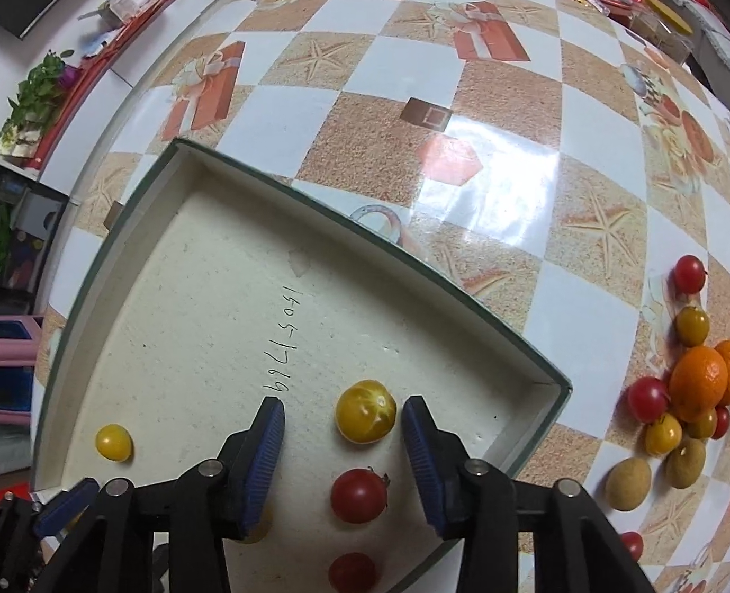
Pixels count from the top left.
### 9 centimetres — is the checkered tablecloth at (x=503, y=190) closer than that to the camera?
No.

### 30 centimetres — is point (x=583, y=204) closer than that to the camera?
Yes.

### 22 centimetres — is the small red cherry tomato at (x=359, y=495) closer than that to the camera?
Yes.

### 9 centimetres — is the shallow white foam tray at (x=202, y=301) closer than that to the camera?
No.

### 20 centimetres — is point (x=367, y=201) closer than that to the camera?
Yes.

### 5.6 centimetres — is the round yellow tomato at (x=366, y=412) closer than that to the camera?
No.

